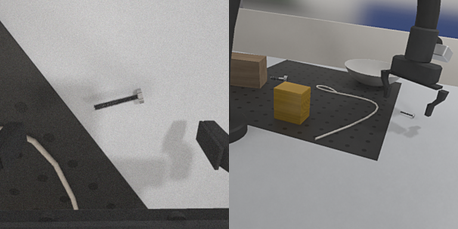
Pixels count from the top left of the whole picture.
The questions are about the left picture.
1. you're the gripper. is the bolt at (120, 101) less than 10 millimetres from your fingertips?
no
